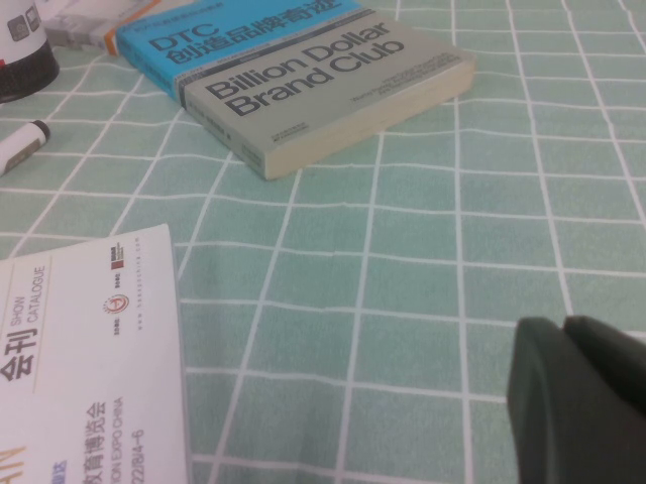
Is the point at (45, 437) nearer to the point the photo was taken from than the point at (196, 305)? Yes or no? yes
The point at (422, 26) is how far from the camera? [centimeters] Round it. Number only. 50
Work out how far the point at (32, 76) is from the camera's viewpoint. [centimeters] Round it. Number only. 45
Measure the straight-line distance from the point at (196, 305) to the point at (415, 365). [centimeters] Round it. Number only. 11
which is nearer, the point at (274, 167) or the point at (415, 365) point at (415, 365)
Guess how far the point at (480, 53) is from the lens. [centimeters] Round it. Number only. 46
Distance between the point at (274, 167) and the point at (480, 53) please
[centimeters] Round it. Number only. 20
